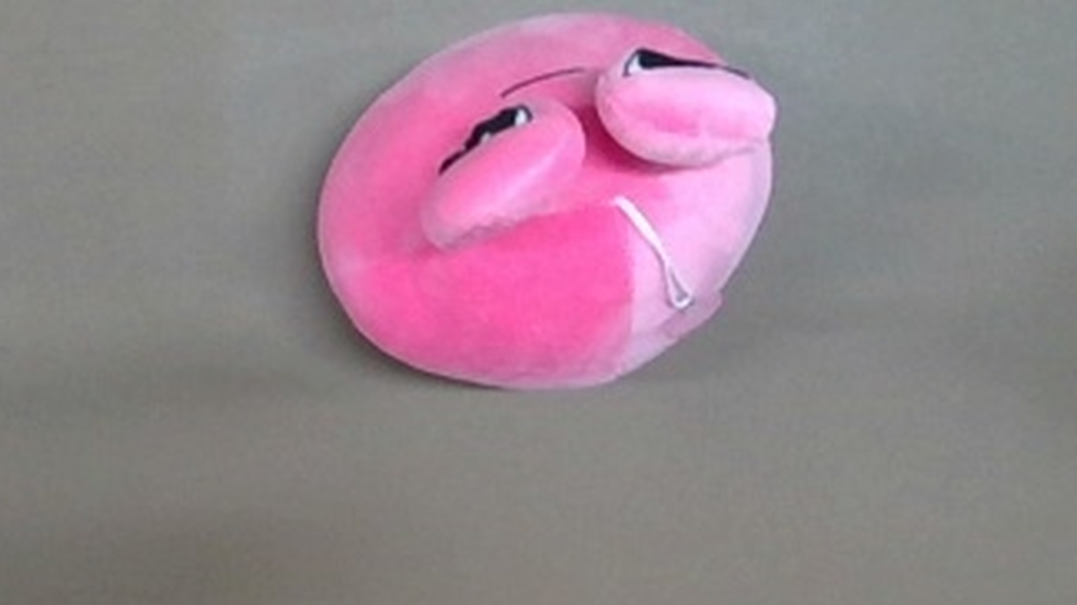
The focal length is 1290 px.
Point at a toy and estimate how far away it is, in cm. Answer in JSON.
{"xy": [546, 204], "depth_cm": 44.8}
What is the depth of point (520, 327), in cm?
50.9
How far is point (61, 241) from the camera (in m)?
0.61
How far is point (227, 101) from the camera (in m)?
0.61
